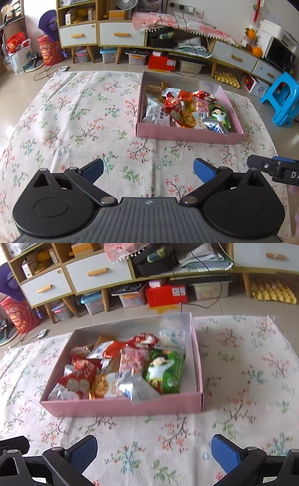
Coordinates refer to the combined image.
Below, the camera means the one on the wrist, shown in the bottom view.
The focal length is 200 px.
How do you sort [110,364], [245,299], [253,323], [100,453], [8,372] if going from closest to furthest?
[100,453] → [110,364] → [253,323] → [8,372] → [245,299]

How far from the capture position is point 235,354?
33.5 centimetres

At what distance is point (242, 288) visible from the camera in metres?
1.128

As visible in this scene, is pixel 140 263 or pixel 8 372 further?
pixel 140 263

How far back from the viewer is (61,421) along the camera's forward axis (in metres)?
0.307

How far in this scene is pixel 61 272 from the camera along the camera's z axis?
1.044m

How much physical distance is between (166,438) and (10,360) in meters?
0.515

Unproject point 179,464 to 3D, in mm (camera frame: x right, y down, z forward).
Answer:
(37, 121, 224)

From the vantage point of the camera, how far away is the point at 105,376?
0.964 feet

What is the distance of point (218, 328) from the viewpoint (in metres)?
0.395

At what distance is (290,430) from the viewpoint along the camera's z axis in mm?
213

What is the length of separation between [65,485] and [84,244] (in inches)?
45.99

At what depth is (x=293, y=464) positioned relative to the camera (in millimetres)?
65

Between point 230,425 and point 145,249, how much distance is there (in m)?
0.962

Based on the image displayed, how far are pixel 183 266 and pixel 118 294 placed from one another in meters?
0.401

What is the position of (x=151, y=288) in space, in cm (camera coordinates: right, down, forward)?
(0.8, -42.3, 108.8)

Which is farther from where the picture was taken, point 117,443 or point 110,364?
point 110,364
